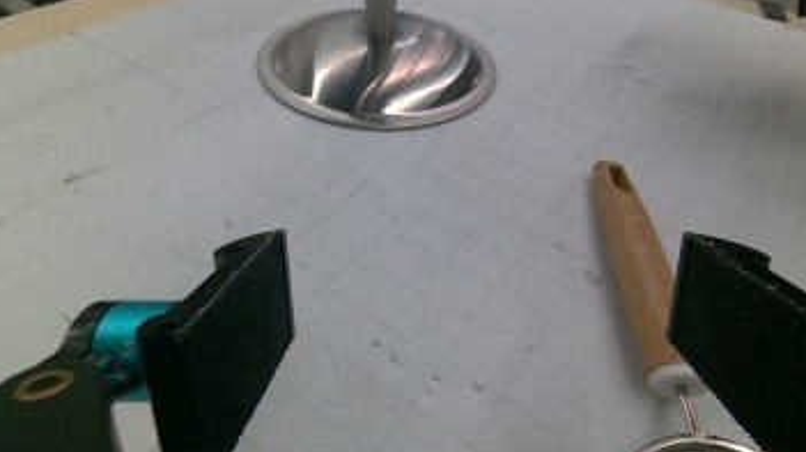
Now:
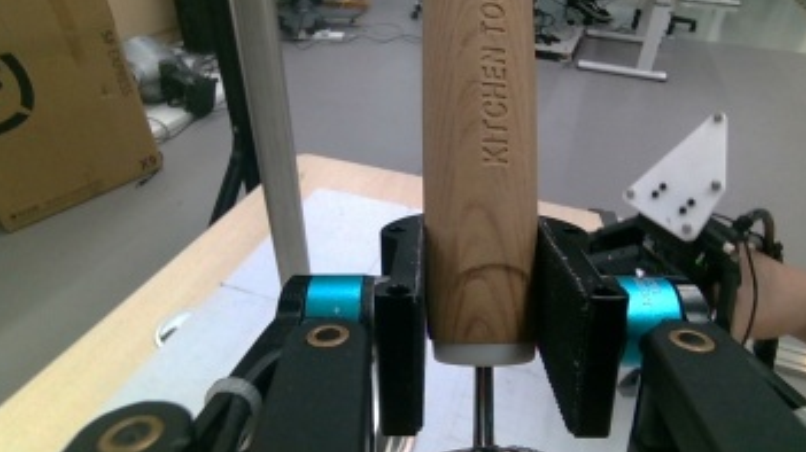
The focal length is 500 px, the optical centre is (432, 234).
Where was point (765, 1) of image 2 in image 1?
out of view
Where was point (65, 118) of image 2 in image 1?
out of view
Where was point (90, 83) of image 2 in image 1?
out of view
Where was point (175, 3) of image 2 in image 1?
out of view
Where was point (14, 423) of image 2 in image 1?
[66, 14]
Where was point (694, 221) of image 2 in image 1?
out of view
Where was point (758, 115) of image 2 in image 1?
out of view
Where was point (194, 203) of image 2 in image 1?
hidden
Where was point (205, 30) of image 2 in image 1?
out of view
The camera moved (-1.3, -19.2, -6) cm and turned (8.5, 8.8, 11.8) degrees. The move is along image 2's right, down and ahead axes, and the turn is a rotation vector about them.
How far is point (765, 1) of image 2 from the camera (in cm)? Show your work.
In image 1: out of view, so can't triangulate
Depth by eye ≈ 448.5 cm
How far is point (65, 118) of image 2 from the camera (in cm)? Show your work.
In image 1: out of view, so can't triangulate
Depth by eye ≈ 153.9 cm
